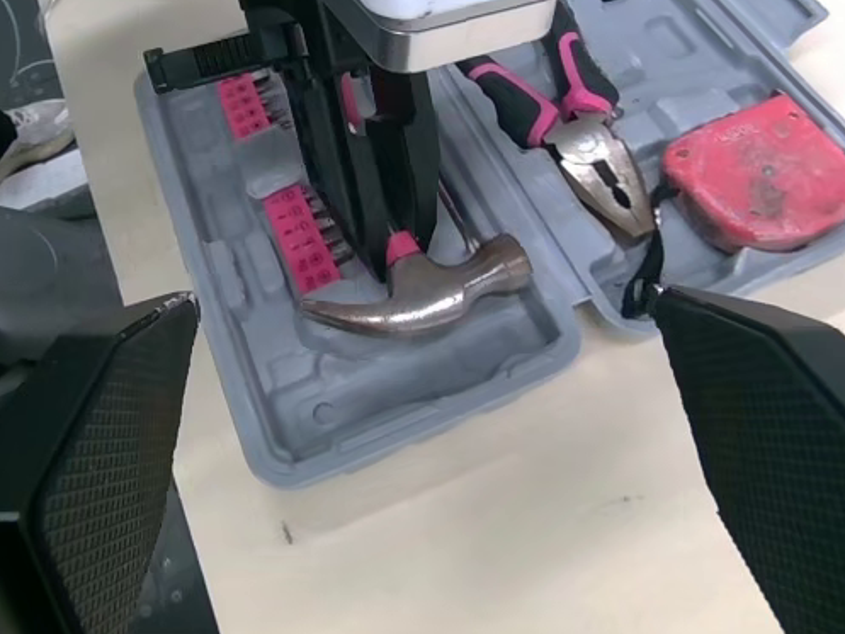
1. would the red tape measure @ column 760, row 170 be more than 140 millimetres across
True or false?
false
